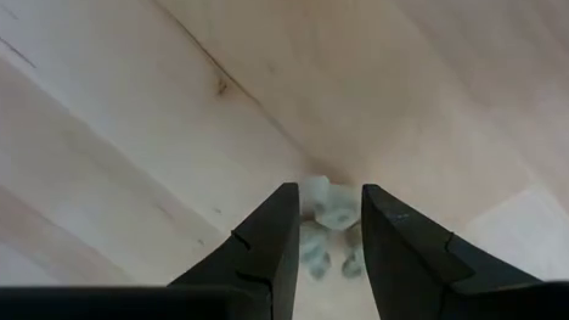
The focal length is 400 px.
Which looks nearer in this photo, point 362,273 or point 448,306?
point 448,306

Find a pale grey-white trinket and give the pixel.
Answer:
[331, 212]

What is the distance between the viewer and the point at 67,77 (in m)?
0.116

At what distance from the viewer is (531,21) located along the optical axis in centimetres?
9.0

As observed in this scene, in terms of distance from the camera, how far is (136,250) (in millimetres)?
149

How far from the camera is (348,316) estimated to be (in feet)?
0.496

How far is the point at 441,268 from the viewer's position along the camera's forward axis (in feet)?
0.207

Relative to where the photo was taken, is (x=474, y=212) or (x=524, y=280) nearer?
(x=524, y=280)

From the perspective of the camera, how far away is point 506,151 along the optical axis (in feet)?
0.354

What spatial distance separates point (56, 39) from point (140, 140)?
0.036 metres

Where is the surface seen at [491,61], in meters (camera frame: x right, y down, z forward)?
(0.052, -0.025, 0.096)

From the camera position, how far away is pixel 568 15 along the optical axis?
0.088 m

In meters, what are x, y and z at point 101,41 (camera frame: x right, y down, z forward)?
(-0.050, -0.032, 0.108)

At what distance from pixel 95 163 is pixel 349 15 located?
92 millimetres

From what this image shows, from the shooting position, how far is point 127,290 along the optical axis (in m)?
0.037

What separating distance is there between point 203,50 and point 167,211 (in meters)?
0.059
